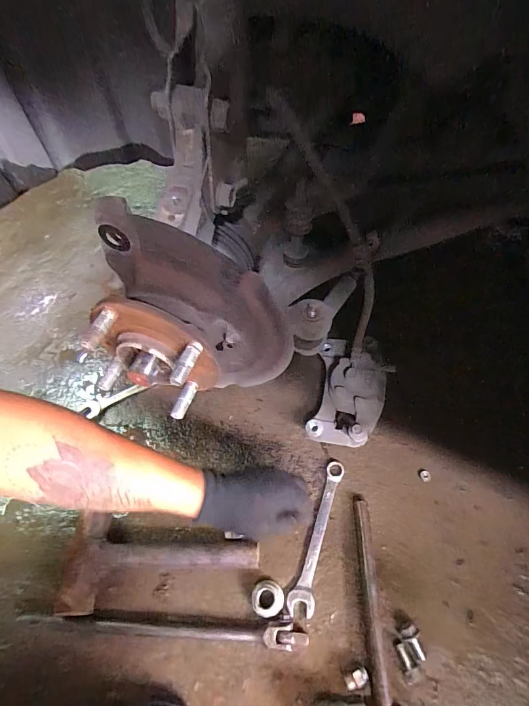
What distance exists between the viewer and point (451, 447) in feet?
1.821

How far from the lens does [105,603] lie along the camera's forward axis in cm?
48.1

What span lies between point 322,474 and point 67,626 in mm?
390

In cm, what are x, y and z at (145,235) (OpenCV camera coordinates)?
(-8.4, -8.3, 26.9)

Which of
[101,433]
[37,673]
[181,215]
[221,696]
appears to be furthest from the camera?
[37,673]

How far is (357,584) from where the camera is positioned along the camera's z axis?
45.7 centimetres

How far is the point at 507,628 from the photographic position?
413 mm

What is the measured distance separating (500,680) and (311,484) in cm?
30.5

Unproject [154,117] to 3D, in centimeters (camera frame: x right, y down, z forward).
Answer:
(-14.4, -30.8, 50.4)

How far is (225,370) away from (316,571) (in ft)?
1.015

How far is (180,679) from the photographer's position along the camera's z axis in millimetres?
428

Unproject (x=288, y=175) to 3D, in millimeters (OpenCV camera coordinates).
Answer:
(24, -173, 368)

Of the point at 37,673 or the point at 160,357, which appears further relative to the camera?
the point at 37,673

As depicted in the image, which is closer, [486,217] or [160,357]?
[160,357]

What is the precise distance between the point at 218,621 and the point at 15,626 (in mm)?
267

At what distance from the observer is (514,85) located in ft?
1.038

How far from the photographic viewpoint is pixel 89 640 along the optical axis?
46.4 centimetres

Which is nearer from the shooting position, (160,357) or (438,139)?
(160,357)

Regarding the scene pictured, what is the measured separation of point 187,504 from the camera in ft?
1.269

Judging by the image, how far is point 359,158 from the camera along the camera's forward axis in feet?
1.215

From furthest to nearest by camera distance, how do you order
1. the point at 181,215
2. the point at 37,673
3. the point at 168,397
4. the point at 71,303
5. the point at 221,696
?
the point at 71,303
the point at 168,397
the point at 37,673
the point at 221,696
the point at 181,215

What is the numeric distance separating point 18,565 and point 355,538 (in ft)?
1.575

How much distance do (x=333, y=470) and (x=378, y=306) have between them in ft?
0.845
